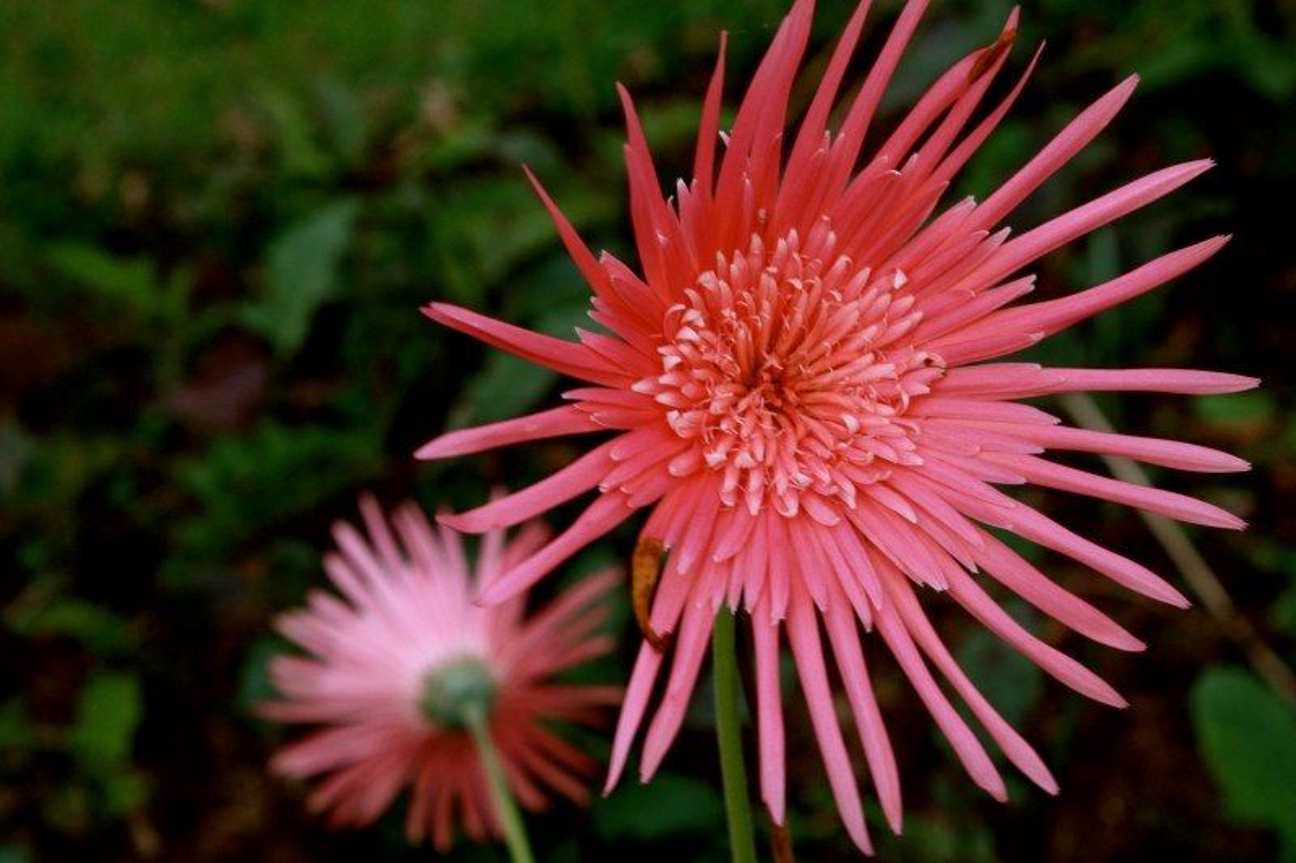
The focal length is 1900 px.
> The pink flower seen at 433,675 — how wide is it in reality?
A. 8.0 cm B. 4.1 cm
A
> How far is the pink flower seen at 433,675 from me, looking through this camera?
A. 12.6 cm B. 28.5 cm C. 42.8 cm D. 18.9 cm
C
